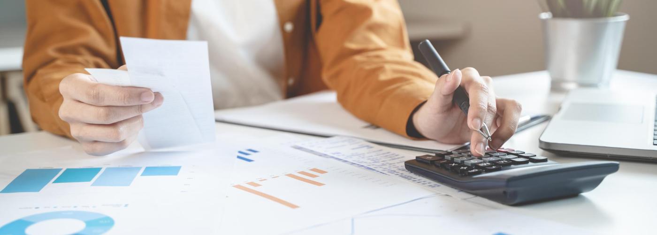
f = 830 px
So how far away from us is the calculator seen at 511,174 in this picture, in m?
0.654m
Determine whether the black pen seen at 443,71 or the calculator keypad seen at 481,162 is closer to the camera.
The calculator keypad
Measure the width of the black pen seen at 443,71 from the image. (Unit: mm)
13mm
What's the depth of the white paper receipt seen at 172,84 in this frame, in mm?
790mm
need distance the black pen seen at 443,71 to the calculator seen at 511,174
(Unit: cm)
21.1cm
